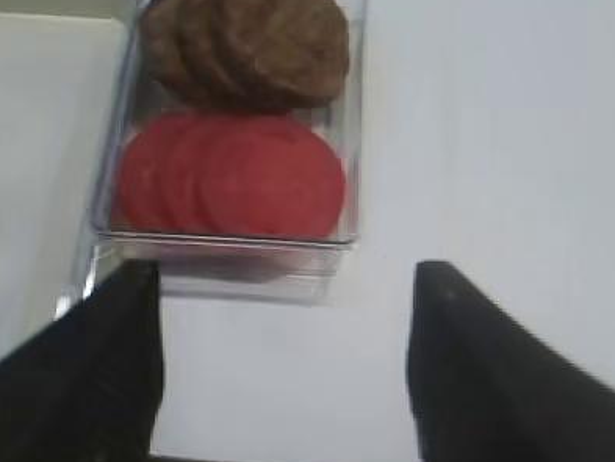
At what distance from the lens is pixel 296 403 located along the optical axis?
382mm

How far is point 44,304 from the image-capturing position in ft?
1.29

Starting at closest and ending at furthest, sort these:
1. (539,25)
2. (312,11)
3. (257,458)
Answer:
1. (257,458)
2. (312,11)
3. (539,25)

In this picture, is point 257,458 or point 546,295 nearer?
point 257,458

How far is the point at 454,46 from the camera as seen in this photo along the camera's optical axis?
0.47m

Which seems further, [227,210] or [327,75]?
[327,75]

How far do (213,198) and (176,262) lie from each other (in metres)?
0.04

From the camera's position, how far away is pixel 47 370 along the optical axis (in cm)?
8.3

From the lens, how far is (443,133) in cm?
44.7

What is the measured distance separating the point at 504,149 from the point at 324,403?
180 mm

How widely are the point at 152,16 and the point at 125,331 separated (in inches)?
13.62

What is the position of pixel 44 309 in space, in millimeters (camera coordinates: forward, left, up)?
(393, 134, -40)

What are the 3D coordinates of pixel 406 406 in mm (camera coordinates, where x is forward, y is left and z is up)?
(385, -48, -85)

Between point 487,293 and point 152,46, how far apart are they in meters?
0.22

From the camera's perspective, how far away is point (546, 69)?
0.47 metres

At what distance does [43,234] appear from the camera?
409 mm

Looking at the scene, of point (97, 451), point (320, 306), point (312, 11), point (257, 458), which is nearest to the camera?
point (97, 451)

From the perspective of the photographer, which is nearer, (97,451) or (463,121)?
(97,451)

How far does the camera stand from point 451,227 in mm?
423

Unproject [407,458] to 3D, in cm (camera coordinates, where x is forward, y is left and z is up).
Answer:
(37.5, -4.7, -10.6)

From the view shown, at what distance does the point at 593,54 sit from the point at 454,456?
43.0 centimetres

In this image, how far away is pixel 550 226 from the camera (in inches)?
16.80

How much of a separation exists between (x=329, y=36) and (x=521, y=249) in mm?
161
